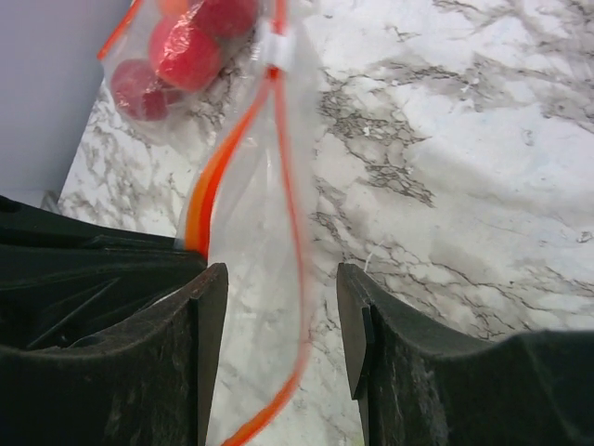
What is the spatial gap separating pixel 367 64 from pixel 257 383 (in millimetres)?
343

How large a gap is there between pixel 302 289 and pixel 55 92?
1.760 feet

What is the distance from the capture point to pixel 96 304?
0.524 feet

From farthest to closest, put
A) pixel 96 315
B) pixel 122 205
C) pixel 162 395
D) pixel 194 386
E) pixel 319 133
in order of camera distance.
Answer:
pixel 122 205, pixel 319 133, pixel 96 315, pixel 194 386, pixel 162 395

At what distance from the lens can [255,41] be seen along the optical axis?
41.2 centimetres

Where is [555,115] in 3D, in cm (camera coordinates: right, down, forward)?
(18.2, -7.7, 25.6)

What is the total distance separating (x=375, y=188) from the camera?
1.077ft

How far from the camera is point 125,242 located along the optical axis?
158 mm

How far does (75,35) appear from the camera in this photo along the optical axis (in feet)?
1.832

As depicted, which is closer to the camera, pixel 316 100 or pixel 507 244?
pixel 507 244

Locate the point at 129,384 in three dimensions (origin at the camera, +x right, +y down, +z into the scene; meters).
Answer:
(-0.028, 0.026, 0.060)

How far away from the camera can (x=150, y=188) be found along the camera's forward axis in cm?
51.0

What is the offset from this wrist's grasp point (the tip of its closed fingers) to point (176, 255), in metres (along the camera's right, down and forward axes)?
(-0.048, -0.004, 0.015)

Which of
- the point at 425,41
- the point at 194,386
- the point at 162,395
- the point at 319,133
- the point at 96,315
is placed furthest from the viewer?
the point at 319,133

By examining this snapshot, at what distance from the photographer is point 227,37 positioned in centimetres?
39.6

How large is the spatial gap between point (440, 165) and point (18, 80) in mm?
618

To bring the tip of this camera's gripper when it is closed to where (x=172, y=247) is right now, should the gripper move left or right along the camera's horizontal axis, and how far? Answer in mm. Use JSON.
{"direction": "left", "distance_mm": 52}

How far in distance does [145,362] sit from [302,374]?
325 millimetres

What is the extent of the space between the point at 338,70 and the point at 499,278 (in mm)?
235

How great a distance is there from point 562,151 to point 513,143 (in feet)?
0.103

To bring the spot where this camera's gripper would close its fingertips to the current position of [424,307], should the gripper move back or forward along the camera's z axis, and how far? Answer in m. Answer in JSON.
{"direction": "forward", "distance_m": 0.153}

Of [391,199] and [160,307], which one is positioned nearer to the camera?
[160,307]

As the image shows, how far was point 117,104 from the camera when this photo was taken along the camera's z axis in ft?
1.387

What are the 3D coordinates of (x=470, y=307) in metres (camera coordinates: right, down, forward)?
(0.134, 0.064, 0.283)

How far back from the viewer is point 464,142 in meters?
0.289

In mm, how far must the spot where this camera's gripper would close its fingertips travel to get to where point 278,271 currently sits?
238

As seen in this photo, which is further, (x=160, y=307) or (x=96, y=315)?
(x=96, y=315)
